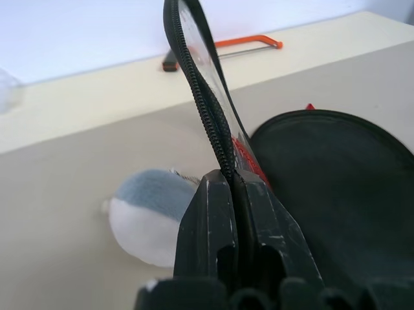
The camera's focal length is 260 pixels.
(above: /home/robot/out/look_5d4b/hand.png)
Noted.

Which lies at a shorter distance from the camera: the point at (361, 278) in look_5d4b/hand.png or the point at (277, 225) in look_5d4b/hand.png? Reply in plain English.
Of the point at (361, 278) in look_5d4b/hand.png and the point at (277, 225) in look_5d4b/hand.png, the lower depth value goes to the point at (277, 225) in look_5d4b/hand.png.
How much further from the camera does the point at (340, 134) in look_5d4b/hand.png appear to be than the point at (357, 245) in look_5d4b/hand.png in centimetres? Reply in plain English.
The point at (340, 134) in look_5d4b/hand.png is farther from the camera than the point at (357, 245) in look_5d4b/hand.png by 9.3 cm.
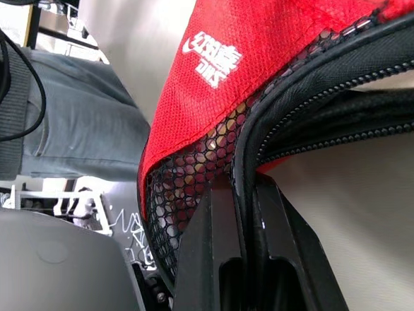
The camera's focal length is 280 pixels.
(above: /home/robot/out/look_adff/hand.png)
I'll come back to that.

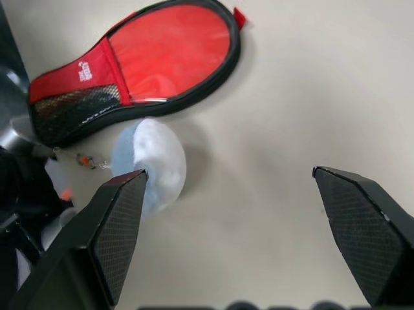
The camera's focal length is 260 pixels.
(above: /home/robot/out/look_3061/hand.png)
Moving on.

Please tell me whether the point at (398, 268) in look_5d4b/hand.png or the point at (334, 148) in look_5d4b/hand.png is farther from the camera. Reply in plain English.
Ranking the point at (398, 268) in look_5d4b/hand.png and the point at (334, 148) in look_5d4b/hand.png by depth, the farther comes out as the point at (334, 148) in look_5d4b/hand.png.
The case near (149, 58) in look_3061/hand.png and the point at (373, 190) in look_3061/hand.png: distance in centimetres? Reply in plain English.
The segment joining the case near (149, 58) in look_3061/hand.png and the point at (373, 190) in look_3061/hand.png has a length of 28.9 cm.
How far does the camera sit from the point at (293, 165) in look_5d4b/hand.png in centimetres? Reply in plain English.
By my estimate, the point at (293, 165) in look_5d4b/hand.png is 29.3 cm from the camera.
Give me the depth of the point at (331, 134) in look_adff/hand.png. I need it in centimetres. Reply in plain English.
The estimated depth of the point at (331, 134) in look_adff/hand.png from the camera is 8.7 cm.
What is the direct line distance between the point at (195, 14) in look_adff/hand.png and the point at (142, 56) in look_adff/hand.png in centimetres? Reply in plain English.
The actual distance between the point at (195, 14) in look_adff/hand.png and the point at (142, 56) in look_adff/hand.png is close to 14.4 cm.
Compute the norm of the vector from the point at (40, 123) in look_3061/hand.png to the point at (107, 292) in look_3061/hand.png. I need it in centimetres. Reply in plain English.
The direct distance between the point at (40, 123) in look_3061/hand.png and the point at (107, 292) in look_3061/hand.png works out to 29.5 cm.
